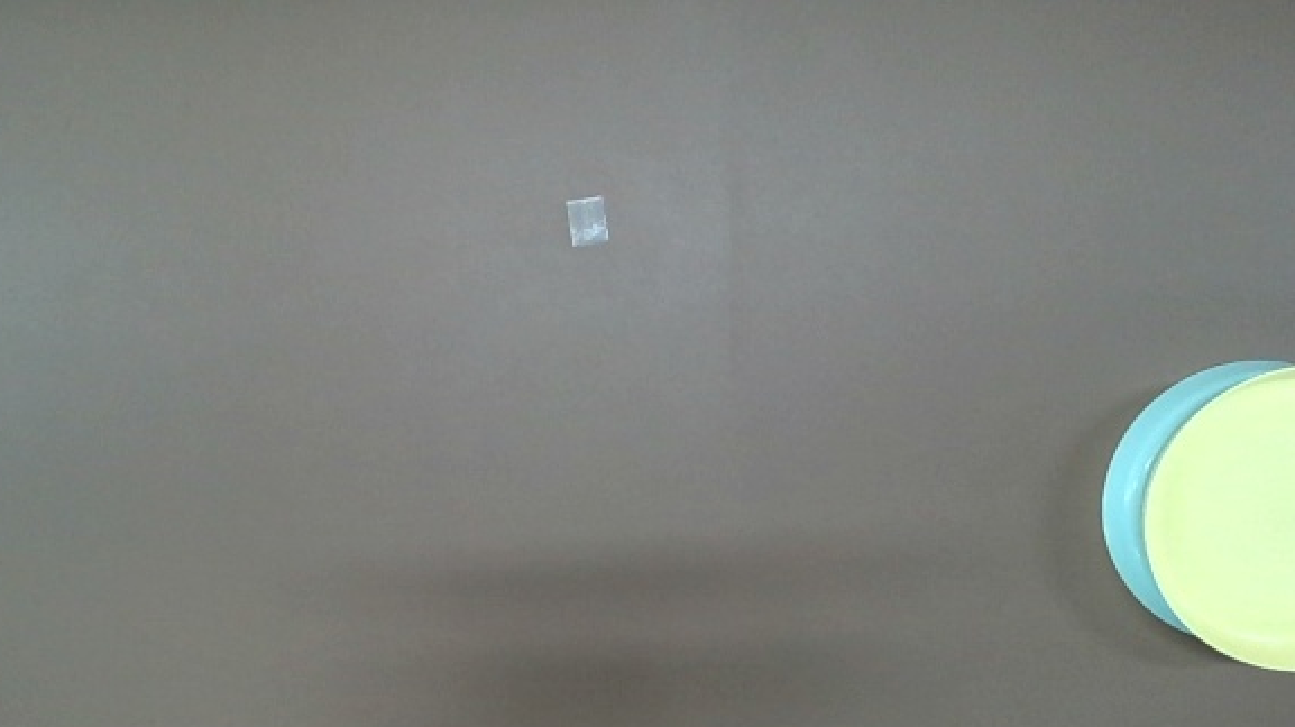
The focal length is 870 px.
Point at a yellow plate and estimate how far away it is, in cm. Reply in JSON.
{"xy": [1240, 530], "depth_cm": 51.6}
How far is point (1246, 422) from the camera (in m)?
0.508
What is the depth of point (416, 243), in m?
0.574
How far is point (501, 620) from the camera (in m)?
0.594
